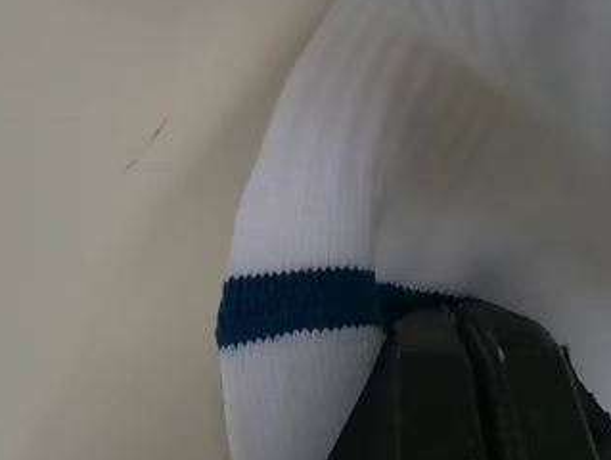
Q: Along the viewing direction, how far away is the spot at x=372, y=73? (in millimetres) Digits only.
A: 93
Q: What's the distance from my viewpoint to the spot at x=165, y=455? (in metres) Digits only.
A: 0.099
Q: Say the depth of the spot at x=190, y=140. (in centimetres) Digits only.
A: 11.3
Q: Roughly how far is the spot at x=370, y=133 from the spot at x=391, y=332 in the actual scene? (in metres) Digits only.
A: 0.027
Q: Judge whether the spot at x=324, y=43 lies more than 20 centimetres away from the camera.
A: no
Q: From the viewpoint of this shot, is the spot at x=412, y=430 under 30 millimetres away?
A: no
